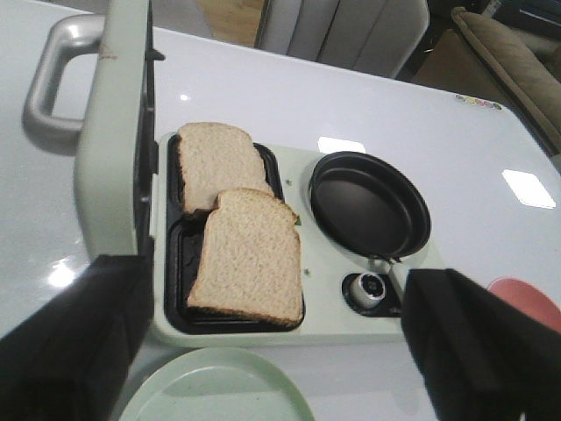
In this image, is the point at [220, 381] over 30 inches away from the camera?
no
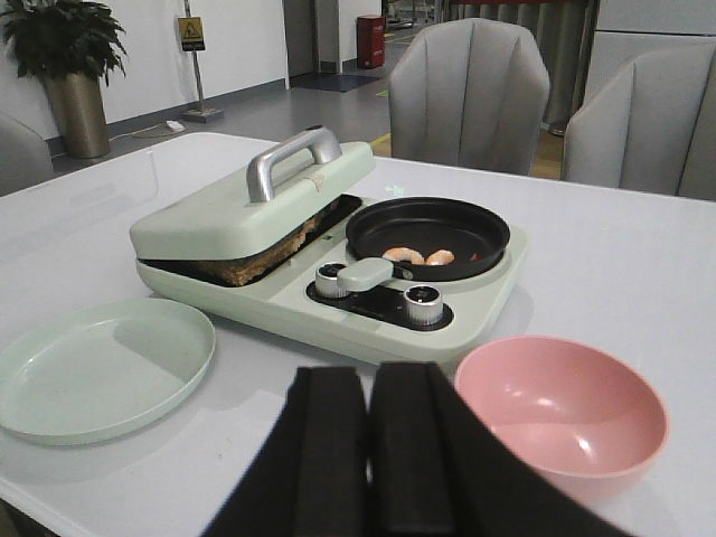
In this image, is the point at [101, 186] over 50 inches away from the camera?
no
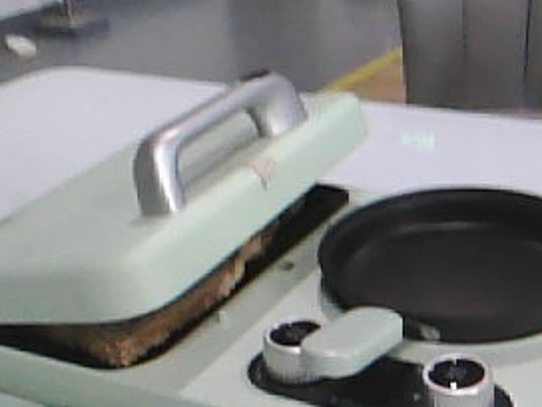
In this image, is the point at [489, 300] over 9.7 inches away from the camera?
yes
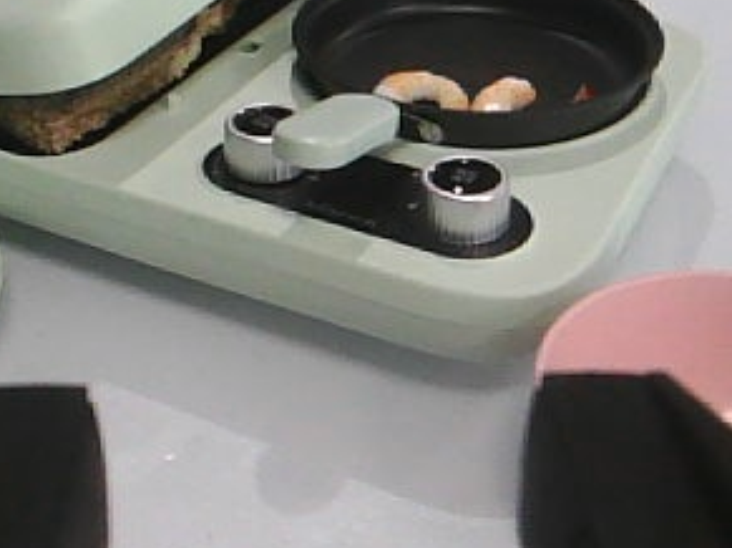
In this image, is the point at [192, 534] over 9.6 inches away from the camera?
yes
